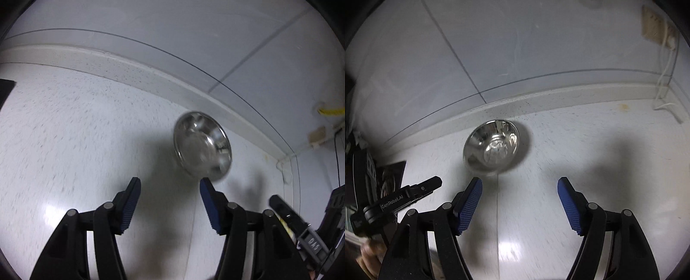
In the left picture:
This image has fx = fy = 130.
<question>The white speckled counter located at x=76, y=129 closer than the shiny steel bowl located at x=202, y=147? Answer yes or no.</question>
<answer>Yes</answer>
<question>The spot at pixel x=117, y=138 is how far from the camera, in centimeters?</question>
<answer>About 18.3 cm</answer>
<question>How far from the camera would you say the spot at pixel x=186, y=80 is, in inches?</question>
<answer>About 8.4 in</answer>
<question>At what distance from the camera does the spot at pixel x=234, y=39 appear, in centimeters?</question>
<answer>About 12.5 cm</answer>
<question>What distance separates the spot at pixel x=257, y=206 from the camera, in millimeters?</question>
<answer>About 286 mm</answer>
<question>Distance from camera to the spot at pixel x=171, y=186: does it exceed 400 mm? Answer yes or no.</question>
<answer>No</answer>
